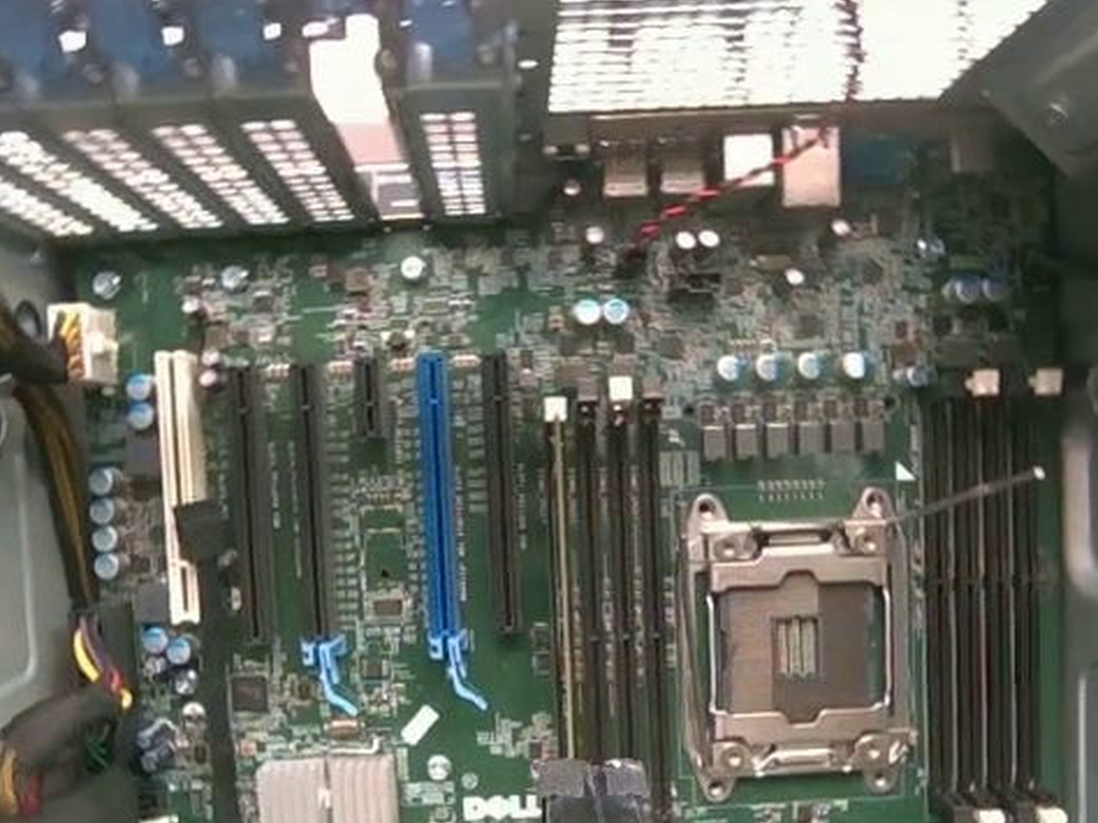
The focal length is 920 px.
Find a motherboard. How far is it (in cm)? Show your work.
Position in the image: (589, 485)
Opposite edges: (98, 551), (1057, 528)
Span in the image = sqrt((1057 - 98)^2 + (551 - 528)^2) = 959 px
Real span ≈ 32.5 cm
Distance from the camera = focal length * real span / span in the image = 920 * 32.5 / 959 = 31.2 cm
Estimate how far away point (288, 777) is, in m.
0.303
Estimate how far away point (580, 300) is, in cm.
30.5
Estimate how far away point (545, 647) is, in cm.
31.1
